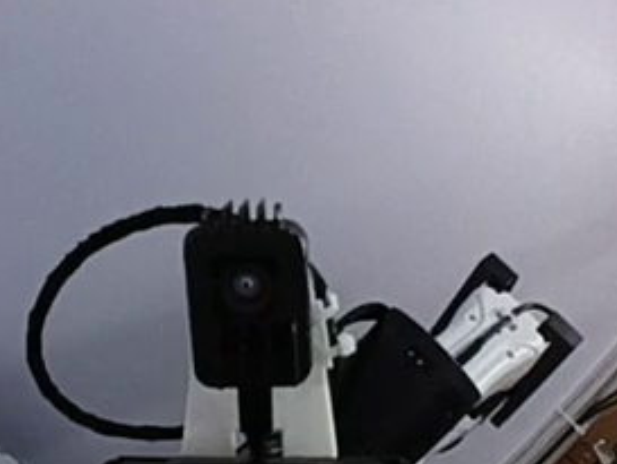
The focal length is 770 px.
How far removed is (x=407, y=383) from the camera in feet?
1.007

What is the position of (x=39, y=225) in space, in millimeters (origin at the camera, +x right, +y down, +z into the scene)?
(-254, -7, 699)

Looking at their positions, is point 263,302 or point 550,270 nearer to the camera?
point 263,302

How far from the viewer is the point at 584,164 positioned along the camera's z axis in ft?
2.495

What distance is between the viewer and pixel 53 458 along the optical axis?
28.94 inches

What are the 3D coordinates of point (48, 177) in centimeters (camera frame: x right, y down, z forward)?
(-24.3, -5.2, 69.3)

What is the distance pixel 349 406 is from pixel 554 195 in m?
0.520

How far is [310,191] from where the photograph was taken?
2.384ft

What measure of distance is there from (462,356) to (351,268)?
0.915 feet

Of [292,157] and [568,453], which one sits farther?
[568,453]

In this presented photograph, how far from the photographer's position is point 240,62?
70.0 centimetres

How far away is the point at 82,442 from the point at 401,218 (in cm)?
38.9

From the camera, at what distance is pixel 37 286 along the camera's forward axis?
2.322 feet

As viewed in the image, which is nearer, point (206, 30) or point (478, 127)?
point (206, 30)

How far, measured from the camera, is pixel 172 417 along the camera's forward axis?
2.433ft

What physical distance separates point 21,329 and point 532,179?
1.730 feet

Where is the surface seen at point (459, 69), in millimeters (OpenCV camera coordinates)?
(148, -156, 728)

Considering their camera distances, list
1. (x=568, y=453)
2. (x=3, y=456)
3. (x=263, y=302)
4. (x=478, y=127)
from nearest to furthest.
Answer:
(x=263, y=302) < (x=3, y=456) < (x=478, y=127) < (x=568, y=453)

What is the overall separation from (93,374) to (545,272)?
0.467 metres

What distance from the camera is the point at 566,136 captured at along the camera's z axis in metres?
0.753

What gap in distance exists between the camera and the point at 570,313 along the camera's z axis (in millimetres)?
783

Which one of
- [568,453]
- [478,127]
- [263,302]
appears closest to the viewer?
[263,302]

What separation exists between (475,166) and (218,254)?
22.09 inches
